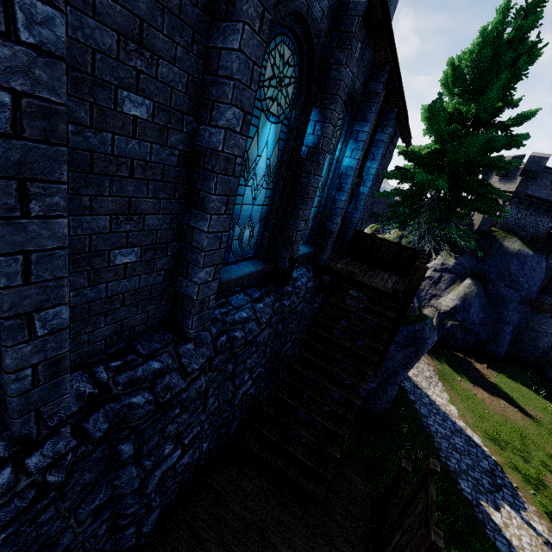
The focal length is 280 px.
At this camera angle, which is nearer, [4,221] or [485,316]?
[4,221]

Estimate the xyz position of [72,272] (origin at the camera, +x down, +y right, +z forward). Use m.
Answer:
(-0.03, -1.95, 2.64)

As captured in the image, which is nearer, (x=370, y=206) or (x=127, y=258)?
(x=127, y=258)

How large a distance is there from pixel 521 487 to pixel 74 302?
19.4 m

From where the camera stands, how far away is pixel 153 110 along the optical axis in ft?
8.95

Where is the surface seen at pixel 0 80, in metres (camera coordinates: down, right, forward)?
(-1.06, -1.49, 1.49)

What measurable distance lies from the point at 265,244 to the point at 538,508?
676 inches

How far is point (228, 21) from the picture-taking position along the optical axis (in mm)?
2795

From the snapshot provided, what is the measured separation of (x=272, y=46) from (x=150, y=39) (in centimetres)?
213

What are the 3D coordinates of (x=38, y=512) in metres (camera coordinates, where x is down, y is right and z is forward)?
(2.24, -2.24, 2.61)

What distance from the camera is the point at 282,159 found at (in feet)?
17.4

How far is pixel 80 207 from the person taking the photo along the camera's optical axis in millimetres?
2488

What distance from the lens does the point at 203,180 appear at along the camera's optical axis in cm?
335

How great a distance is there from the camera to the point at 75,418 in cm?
288

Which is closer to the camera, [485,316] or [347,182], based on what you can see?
[347,182]

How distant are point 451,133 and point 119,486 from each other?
1503cm

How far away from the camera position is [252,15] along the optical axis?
278cm

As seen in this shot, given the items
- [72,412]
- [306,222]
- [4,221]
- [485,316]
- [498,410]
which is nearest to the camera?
[4,221]

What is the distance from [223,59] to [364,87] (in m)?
6.07

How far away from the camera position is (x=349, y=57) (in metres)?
5.00

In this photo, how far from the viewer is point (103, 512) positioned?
11.4ft

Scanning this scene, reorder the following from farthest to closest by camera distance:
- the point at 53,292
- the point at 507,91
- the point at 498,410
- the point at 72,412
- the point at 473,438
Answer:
the point at 498,410 > the point at 473,438 > the point at 507,91 > the point at 72,412 > the point at 53,292

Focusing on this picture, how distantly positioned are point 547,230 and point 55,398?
127ft
